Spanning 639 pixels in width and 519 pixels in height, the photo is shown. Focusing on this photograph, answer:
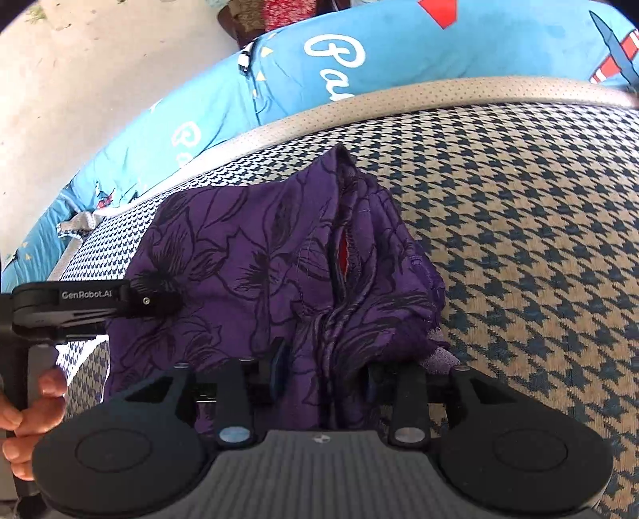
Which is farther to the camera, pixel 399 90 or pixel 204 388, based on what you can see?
pixel 399 90

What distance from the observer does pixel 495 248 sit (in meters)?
0.195

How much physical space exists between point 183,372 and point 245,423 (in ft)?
0.110

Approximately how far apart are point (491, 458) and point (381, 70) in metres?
0.464

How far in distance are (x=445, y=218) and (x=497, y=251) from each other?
0.180 ft

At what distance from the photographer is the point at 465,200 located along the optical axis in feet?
0.763

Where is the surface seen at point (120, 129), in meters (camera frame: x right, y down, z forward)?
(-0.813, -0.600, 0.895)

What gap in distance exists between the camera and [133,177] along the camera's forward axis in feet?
2.006

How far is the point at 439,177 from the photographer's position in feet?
0.854

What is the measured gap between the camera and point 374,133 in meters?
0.352

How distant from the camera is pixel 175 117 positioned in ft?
1.621

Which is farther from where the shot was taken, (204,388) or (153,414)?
(204,388)

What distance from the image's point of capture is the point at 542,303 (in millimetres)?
156

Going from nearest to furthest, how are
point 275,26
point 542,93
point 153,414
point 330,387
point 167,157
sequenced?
1. point 153,414
2. point 330,387
3. point 542,93
4. point 167,157
5. point 275,26

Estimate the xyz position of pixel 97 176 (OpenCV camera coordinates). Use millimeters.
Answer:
(-656, -295, 655)

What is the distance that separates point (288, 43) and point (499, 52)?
32.3 centimetres

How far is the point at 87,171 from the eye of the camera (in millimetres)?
657

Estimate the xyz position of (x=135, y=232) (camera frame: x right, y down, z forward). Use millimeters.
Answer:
(-377, -92, 517)

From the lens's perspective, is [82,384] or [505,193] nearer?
[505,193]

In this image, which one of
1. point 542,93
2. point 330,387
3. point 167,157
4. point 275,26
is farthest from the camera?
point 275,26

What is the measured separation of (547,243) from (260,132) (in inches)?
17.57

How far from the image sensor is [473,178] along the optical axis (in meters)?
0.242

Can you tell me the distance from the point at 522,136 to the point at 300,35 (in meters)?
0.356
